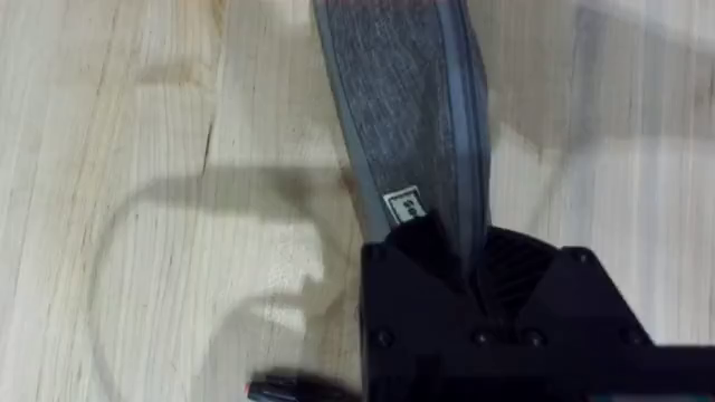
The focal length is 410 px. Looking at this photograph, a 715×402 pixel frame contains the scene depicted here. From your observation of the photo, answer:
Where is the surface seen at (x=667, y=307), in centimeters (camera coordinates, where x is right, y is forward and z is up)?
(20.9, 27.2, -6.8)

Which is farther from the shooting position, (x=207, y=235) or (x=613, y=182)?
(x=613, y=182)

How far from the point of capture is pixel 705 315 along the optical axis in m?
0.274

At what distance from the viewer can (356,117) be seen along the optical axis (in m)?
0.227

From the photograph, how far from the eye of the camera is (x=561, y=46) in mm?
282

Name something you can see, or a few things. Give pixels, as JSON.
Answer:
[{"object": "black pen", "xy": [274, 388]}]

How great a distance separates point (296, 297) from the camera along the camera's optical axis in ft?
0.803

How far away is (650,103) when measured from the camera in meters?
0.285

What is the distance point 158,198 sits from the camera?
0.791ft

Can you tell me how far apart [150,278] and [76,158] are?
83 millimetres

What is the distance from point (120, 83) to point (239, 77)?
71 mm

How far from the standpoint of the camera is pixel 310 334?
243mm

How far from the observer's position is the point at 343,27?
222 millimetres

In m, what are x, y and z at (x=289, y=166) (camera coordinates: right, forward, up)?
(-0.040, 0.252, 0.024)

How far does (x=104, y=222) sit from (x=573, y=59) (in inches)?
12.63

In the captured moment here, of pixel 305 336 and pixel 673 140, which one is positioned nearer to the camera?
pixel 305 336

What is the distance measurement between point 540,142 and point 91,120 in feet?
0.928
